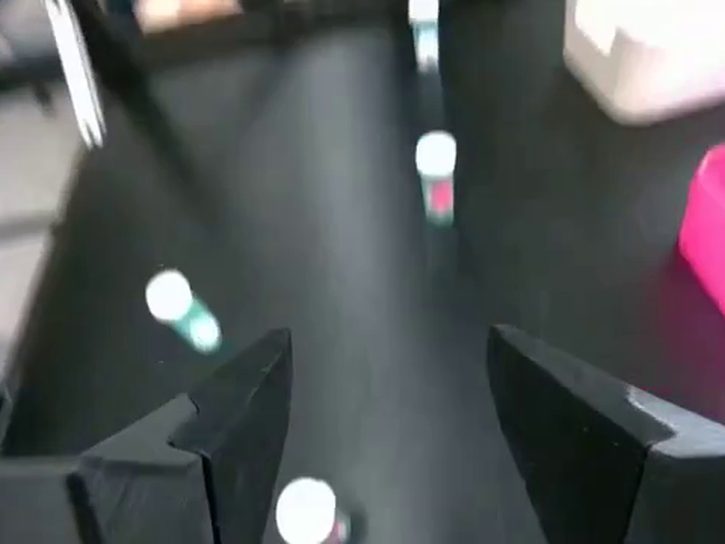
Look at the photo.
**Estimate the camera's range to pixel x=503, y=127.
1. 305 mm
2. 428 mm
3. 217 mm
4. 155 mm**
2

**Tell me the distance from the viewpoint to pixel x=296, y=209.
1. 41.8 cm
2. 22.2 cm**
1

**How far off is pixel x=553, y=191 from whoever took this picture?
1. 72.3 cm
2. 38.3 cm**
2

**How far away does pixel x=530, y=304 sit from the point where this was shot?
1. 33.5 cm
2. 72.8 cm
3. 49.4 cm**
1

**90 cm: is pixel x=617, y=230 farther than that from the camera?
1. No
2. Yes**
1

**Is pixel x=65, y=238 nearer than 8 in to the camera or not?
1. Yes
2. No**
2

